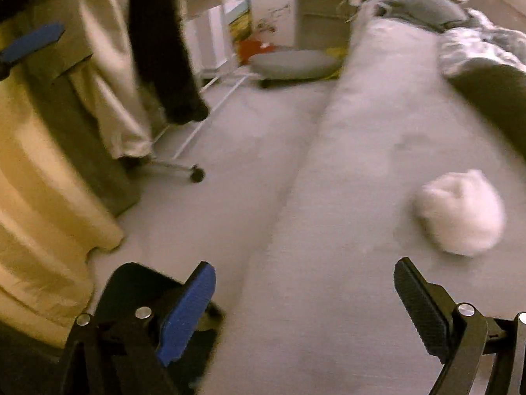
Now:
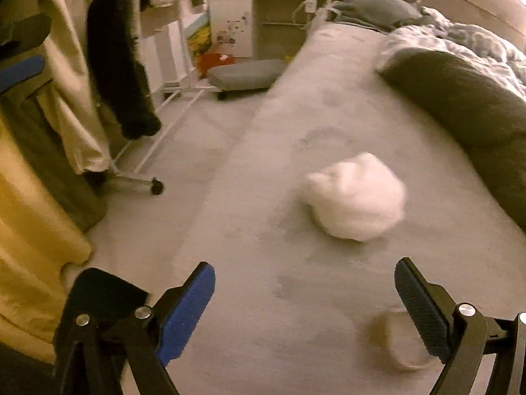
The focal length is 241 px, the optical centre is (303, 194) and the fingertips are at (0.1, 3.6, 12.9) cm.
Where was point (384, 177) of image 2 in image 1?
[493, 196]
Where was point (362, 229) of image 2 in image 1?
[475, 246]
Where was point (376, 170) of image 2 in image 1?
[486, 188]
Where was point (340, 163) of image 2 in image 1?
[451, 178]
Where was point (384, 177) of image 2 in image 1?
[492, 196]
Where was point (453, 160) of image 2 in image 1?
[523, 176]
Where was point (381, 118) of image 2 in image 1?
[459, 127]
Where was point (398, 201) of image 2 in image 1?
[501, 219]
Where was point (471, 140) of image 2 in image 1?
out of view
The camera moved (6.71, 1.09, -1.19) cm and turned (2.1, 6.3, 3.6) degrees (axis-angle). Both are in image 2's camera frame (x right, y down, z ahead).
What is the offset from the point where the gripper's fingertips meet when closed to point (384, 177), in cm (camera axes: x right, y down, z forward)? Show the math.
Same point in image 1: (493, 196)
Lens distortion: too large to triangulate
Estimated depth ≈ 17.0 cm
Right of the camera ≈ 5.9 cm
Down from the camera ≈ -1.2 cm
Offset = (right, down, depth) - fingertips = (5.9, -1.2, 17.0) - (0.1, 3.6, 12.9) = (5.8, -4.8, 4.1) cm
Between the fingers? no
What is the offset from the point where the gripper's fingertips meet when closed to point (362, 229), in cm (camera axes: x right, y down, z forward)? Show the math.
Same point in image 1: (475, 246)
Lens distortion: too large to triangulate
Estimated depth ≈ 16.0 cm
Right of the camera = (x - centre x) × depth / focal length = (362 - 303) × 16.0 / 241 = 3.9 cm
Down from the camera = (y - centre y) × depth / focal length = (229 - 194) × 16.0 / 241 = 2.3 cm
Offset = (right, down, depth) - fingertips = (3.9, 2.3, 16.0) - (0.1, 3.6, 12.9) = (3.8, -1.3, 3.1) cm
Between the fingers? no
